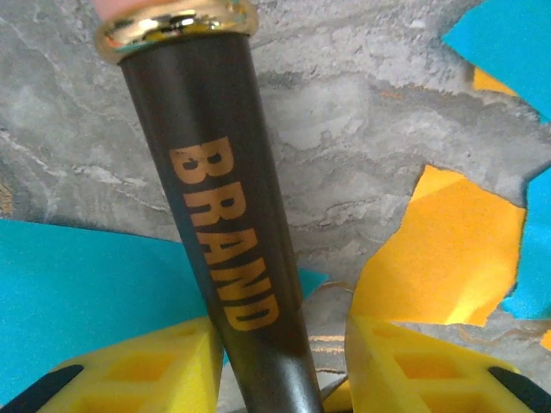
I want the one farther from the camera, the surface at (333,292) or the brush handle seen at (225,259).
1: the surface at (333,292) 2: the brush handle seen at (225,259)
1
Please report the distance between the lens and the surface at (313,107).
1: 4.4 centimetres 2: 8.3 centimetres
2
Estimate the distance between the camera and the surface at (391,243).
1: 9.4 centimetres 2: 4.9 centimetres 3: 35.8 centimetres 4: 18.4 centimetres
1
